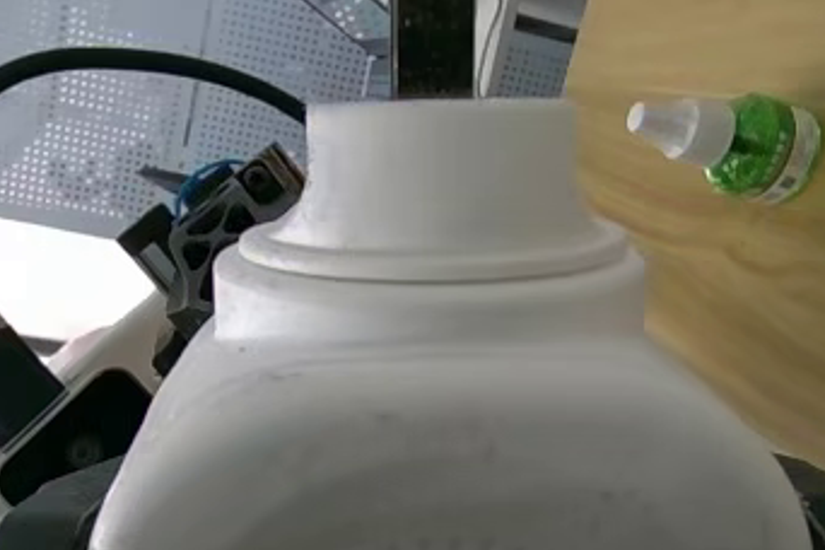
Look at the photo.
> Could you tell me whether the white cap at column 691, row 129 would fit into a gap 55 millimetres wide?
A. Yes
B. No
A
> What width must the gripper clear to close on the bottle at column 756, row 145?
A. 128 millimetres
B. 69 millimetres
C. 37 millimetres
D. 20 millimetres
C
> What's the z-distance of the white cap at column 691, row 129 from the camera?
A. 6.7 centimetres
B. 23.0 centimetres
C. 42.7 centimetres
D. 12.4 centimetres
C
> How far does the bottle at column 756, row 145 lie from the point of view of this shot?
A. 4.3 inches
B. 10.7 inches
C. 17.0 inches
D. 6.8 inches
C
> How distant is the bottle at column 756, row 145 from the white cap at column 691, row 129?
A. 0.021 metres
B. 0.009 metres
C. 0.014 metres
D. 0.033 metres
D
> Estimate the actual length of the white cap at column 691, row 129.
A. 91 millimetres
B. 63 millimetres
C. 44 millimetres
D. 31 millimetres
C
